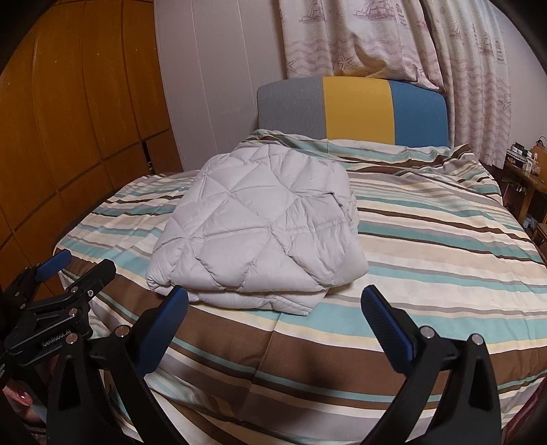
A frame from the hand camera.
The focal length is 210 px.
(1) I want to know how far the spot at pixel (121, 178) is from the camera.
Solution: That's 118 cm.
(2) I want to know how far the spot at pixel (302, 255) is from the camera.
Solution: That's 23 cm.
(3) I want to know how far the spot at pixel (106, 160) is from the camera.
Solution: That's 103 cm.
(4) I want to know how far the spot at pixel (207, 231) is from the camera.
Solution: That's 25 cm.
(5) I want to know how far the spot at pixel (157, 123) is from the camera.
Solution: That's 142 cm.
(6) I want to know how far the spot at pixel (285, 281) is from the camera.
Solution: That's 22 cm.
